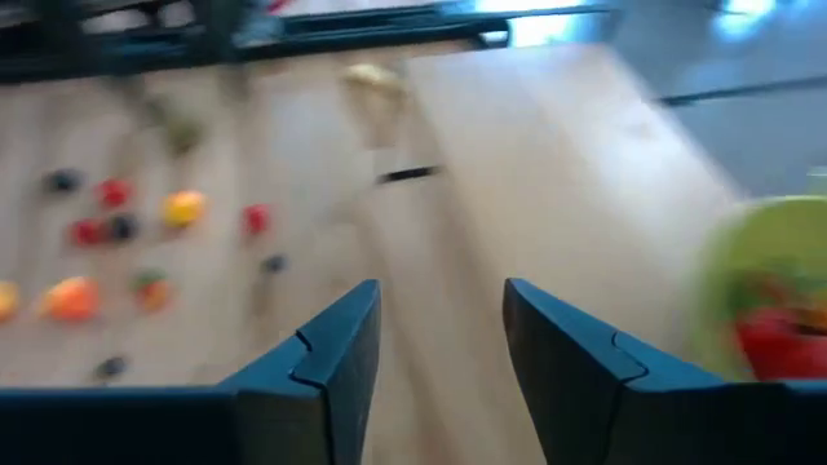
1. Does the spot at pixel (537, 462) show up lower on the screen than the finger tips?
Yes.
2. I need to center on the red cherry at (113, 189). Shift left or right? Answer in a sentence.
That's left.
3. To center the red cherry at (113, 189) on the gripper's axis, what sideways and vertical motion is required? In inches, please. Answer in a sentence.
You'd move 11.9 inches left and 2.0 inches down.
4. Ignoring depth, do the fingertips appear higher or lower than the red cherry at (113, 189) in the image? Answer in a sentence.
In the image, the fingertips appear lower than the red cherry at (113, 189).
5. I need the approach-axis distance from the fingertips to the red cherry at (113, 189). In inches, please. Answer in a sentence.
That'd be 11.9 inches.
